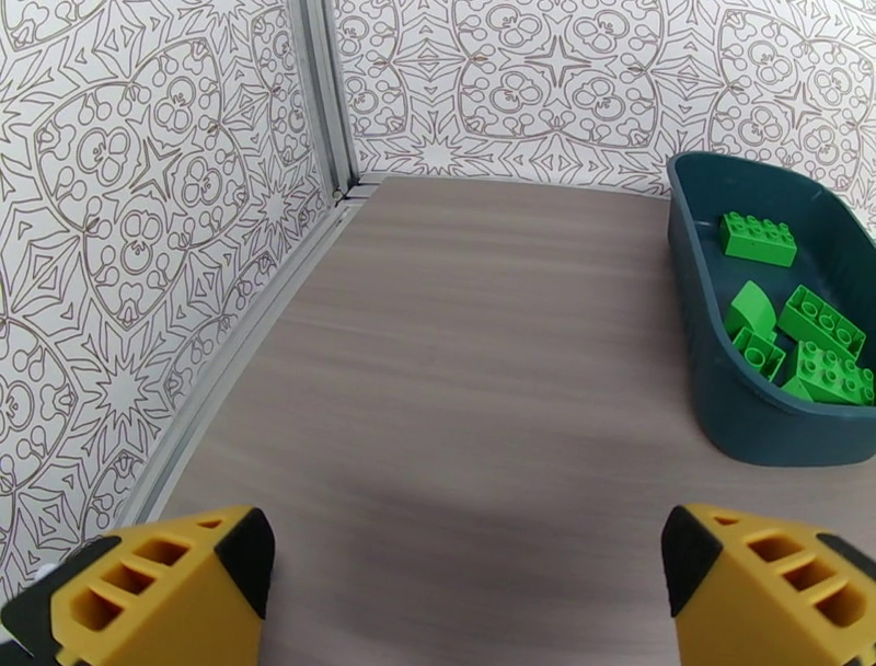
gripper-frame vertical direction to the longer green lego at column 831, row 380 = Down
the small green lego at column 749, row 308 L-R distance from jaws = Right: 168 mm
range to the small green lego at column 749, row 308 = 222 mm
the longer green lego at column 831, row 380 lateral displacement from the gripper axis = Right: 207 mm
